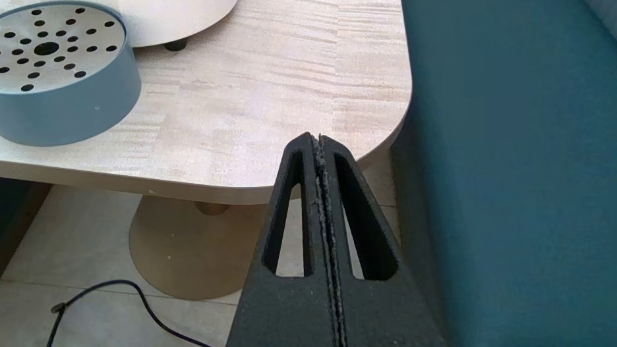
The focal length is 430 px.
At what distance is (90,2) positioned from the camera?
1.090 ft

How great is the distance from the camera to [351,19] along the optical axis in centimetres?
44.2

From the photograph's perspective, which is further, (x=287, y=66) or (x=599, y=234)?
(x=599, y=234)

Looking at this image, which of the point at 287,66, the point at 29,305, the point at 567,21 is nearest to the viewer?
the point at 287,66

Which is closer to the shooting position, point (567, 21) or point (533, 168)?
point (533, 168)

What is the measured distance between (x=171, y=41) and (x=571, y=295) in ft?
2.005

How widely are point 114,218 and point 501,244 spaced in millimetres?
926

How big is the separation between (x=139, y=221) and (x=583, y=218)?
0.958 m

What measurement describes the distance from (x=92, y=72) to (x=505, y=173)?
2.198 ft

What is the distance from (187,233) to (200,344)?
28.0 centimetres

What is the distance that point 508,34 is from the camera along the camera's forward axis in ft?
3.363

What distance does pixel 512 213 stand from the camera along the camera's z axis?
2.273ft

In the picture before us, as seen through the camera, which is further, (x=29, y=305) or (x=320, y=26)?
(x=29, y=305)

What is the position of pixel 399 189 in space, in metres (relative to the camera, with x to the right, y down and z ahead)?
(0.195, 0.035, 0.950)

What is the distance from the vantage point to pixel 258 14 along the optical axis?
17.14 inches

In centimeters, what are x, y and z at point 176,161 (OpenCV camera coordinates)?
(-9.6, -0.9, 30.0)

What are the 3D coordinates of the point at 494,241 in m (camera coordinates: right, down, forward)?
(0.275, 0.101, 0.659)

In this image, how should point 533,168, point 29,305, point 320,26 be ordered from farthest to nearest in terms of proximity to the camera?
point 29,305 → point 533,168 → point 320,26

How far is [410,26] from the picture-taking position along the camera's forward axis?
1.019 m

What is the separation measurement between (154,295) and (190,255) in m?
0.125

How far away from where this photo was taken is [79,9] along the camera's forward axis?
0.332m

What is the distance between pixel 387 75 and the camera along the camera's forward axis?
38.6 centimetres

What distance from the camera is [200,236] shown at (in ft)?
3.515
